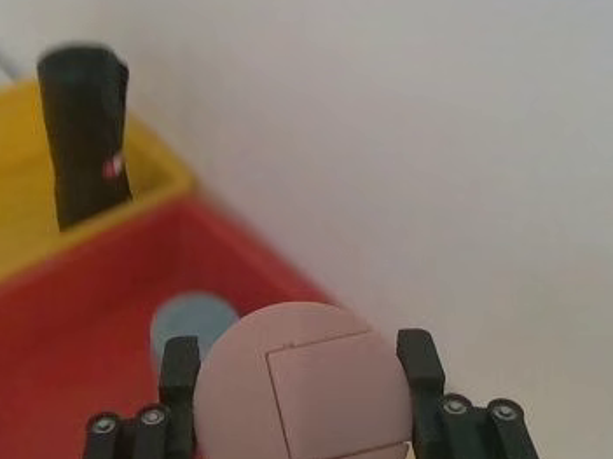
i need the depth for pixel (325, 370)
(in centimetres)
Roughly 15.9 centimetres from the viewpoint.
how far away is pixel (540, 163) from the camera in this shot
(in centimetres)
It's about 28.6 centimetres away.
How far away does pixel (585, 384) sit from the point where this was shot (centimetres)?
Depth: 31.4 centimetres.
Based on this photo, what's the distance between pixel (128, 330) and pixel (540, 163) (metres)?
My estimate is 0.284 metres.
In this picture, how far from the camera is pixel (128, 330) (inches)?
17.6 inches from the camera.
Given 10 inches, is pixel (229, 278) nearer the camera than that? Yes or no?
no
